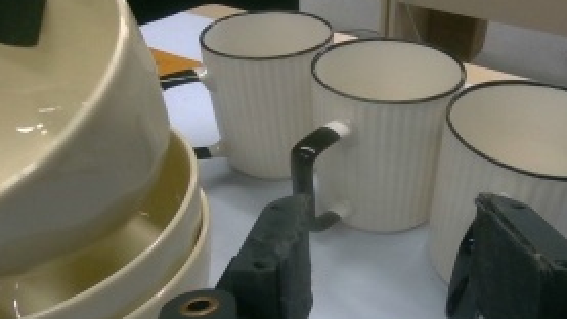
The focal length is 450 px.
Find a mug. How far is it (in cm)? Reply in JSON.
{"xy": [385, 80], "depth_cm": 29.2}
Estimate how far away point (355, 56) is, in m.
0.280
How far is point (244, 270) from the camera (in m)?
0.078
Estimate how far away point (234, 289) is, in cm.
7.9
